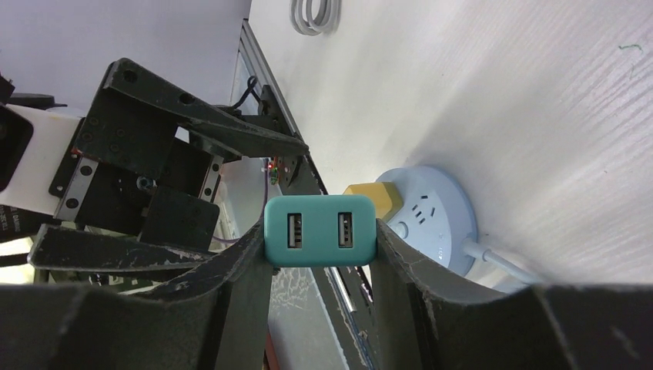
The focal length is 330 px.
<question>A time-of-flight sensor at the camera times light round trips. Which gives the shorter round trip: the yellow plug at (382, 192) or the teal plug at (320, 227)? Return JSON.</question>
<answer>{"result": "the teal plug"}</answer>
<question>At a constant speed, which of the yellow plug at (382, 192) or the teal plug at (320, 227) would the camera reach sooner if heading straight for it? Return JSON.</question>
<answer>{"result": "the teal plug"}</answer>
